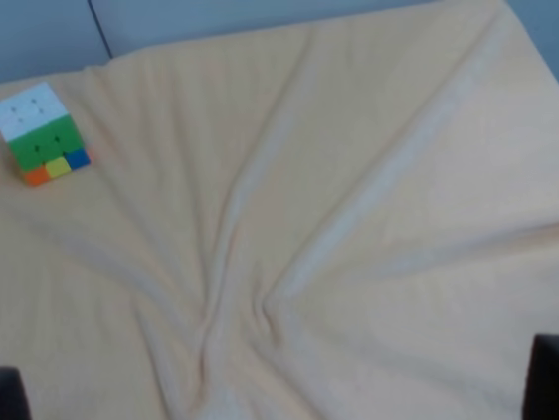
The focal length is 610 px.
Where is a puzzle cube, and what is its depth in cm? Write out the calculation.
Pixel: (37, 128)
Edge pixels: (21, 93), (59, 176)
Apparent size = sqrt((59 - 21)^2 + (176 - 93)^2) = 91 px
True size ≈ 7.5 cm
Distance from the camera = focal length * true size / apparent size = 610 * 7.5 / 91 = 50.3 cm
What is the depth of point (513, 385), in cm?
39.5
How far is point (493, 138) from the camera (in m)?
0.52
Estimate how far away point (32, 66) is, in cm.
64.6
